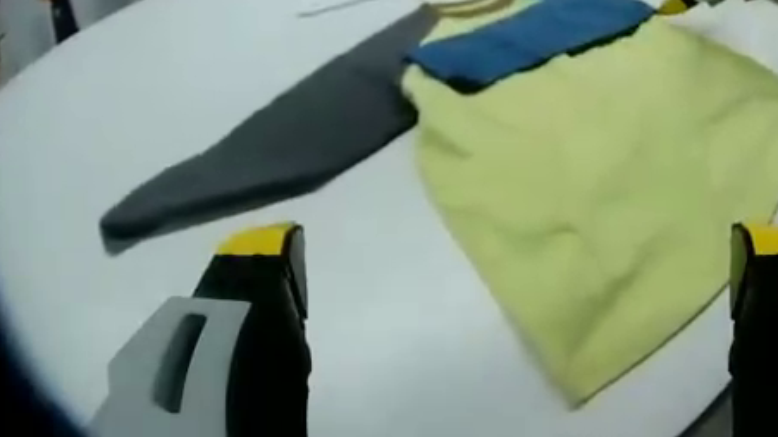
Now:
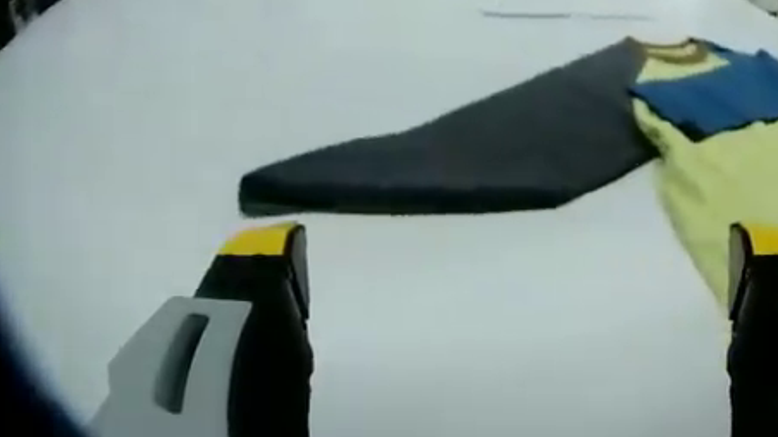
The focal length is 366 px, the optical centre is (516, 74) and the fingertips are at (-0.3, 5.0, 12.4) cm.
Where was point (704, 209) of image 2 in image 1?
[468, 163]
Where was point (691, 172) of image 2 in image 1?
[447, 128]
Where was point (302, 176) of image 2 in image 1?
[136, 208]
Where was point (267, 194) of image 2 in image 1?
[118, 230]
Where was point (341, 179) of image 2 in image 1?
[160, 204]
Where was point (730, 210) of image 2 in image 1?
[507, 161]
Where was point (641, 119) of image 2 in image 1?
[405, 84]
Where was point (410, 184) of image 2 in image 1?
[204, 195]
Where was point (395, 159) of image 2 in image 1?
[196, 176]
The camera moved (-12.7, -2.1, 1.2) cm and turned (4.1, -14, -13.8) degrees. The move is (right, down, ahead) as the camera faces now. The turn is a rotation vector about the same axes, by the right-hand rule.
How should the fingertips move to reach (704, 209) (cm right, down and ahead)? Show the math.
In image 1: (468, 163)
Lens distortion: too large to triangulate
Estimated depth ≈ 22.2 cm
Right of the camera ≈ 13.4 cm
Down from the camera ≈ 9.6 cm
Offset = (right, down, depth) - fingertips = (13.4, 9.6, 22.2) - (-0.3, 5.0, 12.4) = (13.7, 4.6, 9.8) cm
Between the fingers? no
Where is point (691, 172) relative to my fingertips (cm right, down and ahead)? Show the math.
In image 1: (447, 128)
Lens distortion: too large to triangulate
Estimated depth ≈ 24.4 cm
Right of the camera ≈ 13.1 cm
Down from the camera ≈ 7.4 cm
Offset = (right, down, depth) - fingertips = (13.1, 7.4, 24.4) - (-0.3, 5.0, 12.4) = (13.4, 2.4, 12.0) cm
Between the fingers? no
